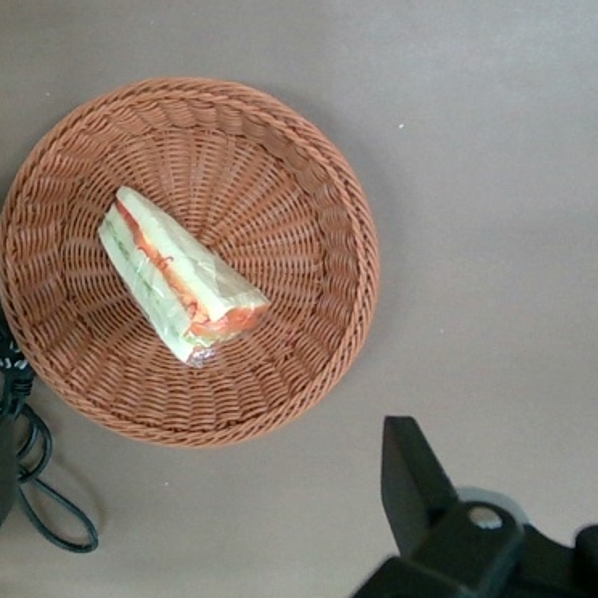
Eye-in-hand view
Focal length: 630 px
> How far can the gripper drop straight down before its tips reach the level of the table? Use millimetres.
The tool tip's height over the table is 361 mm.
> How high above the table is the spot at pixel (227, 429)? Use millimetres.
Measured up from the table, the spot at pixel (227, 429) is at 56 mm.
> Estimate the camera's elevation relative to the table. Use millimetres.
The lens's height over the table is 509 mm.
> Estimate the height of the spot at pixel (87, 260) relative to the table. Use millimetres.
The spot at pixel (87, 260) is 16 mm above the table.
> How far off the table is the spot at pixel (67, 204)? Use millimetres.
Measured up from the table, the spot at pixel (67, 204) is at 16 mm.
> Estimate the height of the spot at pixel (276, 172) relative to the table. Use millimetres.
The spot at pixel (276, 172) is 16 mm above the table.
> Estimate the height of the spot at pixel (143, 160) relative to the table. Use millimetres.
Measured up from the table, the spot at pixel (143, 160) is at 15 mm.
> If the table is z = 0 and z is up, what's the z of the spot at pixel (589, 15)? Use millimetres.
Measured up from the table, the spot at pixel (589, 15) is at 0 mm.
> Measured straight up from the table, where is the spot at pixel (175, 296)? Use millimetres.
The spot at pixel (175, 296) is 112 mm above the table.
